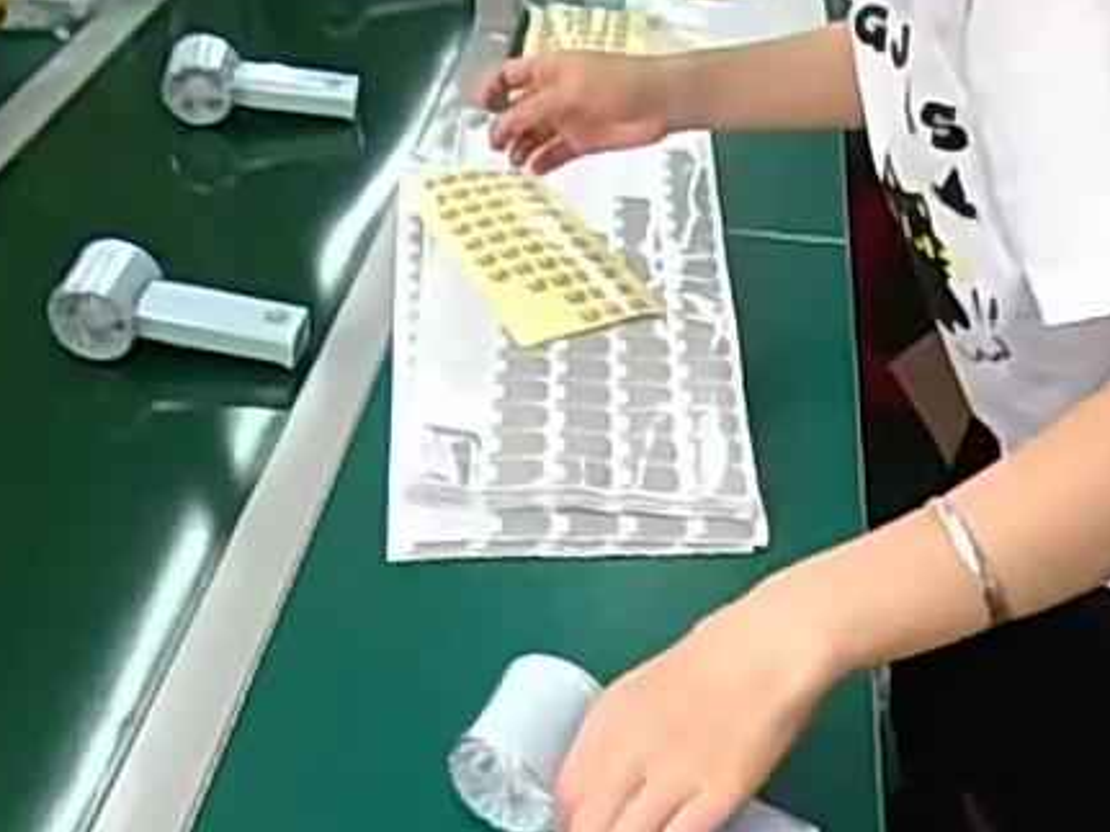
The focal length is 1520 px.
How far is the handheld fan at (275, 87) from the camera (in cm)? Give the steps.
Edges: (165, 65), (355, 119)
True size ≈ 15.8 cm
Apparent size = sqrt((355 - 165)^2 + (119 - 65)^2) = 198 px
Distance from the camera = focal length * true size / apparent size = 1520 * 15.8 / 198 = 121.3 cm
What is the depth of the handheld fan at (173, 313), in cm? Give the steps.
Edges: (47, 304), (309, 312)
True size ≈ 16.3 cm
Apparent size = sqrt((309 - 47)^2 + (312 - 304)^2) = 262 px
Distance from the camera = focal length * true size / apparent size = 1520 * 16.3 / 262 = 94.6 cm
